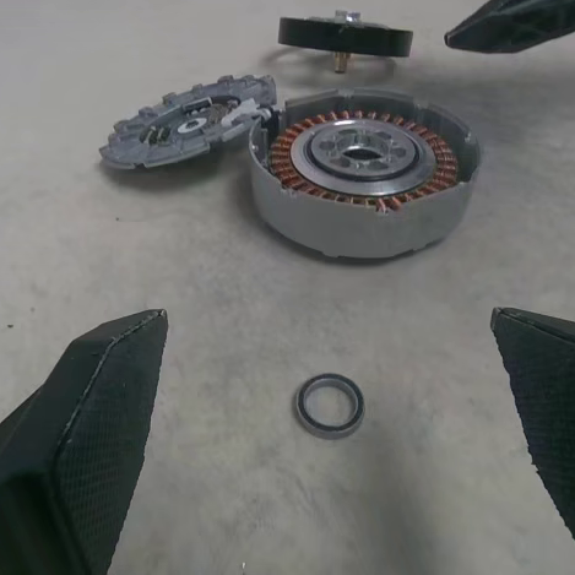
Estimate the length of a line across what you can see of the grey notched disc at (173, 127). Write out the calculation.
True size ~ 8.5 cm
Endpoints: (101, 152), (274, 94)
Apparent size = sqrt((274 - 101)**2 + (152 - 94)**2) = 182 px
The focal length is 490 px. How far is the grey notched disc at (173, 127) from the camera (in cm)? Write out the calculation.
Depth = focal length * true size / apparent size = 490 * 8.5 / 182 = 22.9 cm
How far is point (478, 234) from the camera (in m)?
0.194
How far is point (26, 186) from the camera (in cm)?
22.9
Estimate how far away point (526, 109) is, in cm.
26.5
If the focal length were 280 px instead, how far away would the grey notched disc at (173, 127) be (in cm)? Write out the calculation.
Depth = focal length * true size / apparent size = 280 * 8.5 / 182 = 13.1 cm
